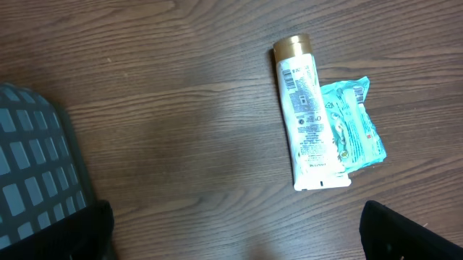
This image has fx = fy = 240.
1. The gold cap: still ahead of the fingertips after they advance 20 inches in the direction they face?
no
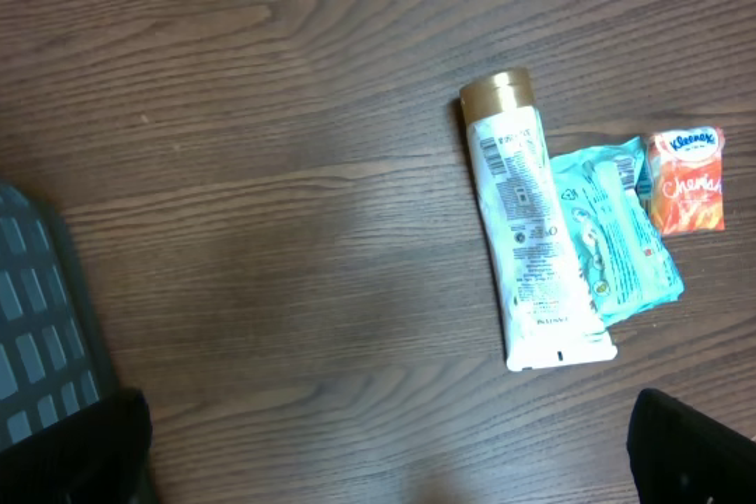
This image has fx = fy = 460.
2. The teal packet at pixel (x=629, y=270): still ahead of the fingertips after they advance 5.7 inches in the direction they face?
yes
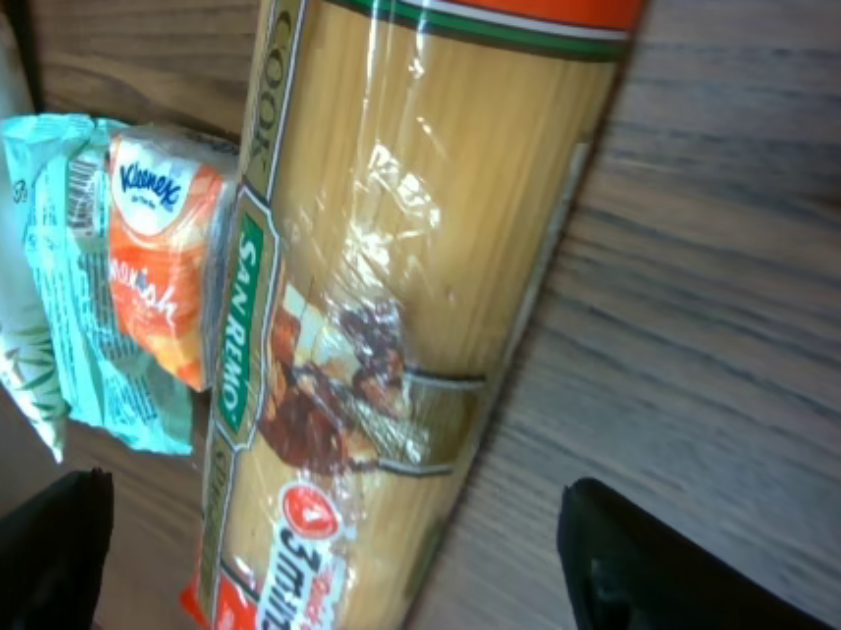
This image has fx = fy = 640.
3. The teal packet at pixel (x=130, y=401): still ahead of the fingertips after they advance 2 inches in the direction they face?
yes
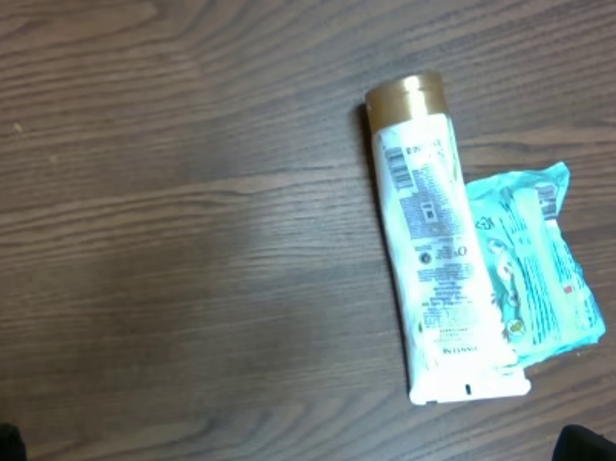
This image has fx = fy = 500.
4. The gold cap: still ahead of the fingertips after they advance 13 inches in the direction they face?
no
